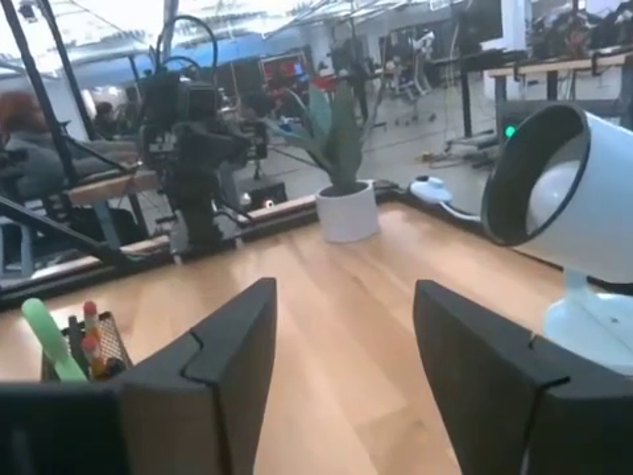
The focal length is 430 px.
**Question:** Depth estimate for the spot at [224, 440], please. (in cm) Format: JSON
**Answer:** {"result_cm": 6.8}

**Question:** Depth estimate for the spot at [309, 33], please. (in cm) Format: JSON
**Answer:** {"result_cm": 383.2}

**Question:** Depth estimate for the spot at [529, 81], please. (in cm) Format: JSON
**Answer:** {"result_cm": 331.2}

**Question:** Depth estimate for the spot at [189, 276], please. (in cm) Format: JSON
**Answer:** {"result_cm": 66.6}

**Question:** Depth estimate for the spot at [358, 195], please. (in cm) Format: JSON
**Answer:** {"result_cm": 64.7}

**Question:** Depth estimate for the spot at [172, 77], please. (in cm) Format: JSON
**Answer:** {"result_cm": 59.6}

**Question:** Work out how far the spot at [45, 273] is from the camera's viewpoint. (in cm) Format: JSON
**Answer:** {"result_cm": 75.3}

